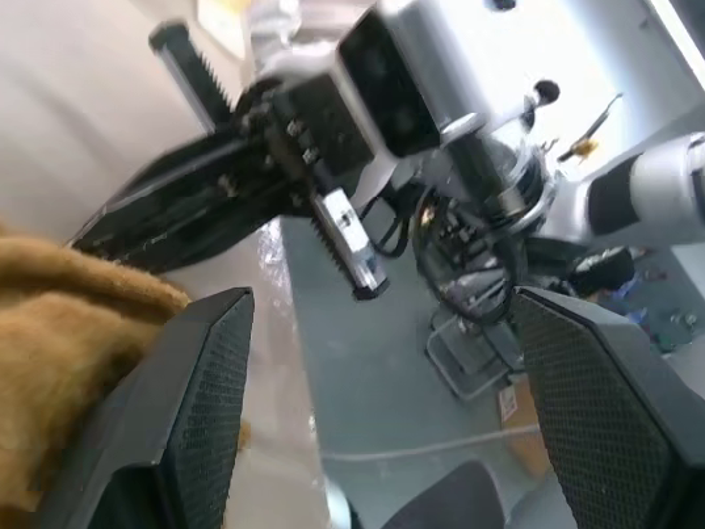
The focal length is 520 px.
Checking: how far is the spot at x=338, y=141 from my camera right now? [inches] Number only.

6.7

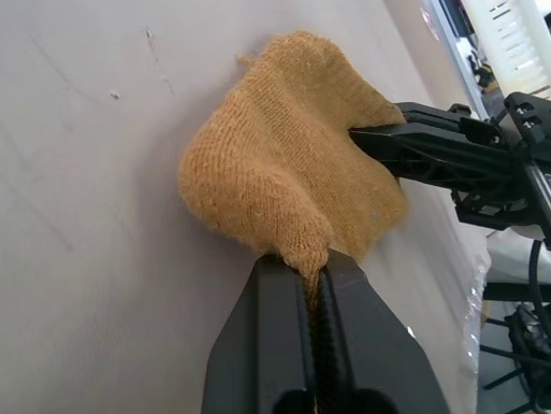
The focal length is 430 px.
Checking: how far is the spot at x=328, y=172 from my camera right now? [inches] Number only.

6.0

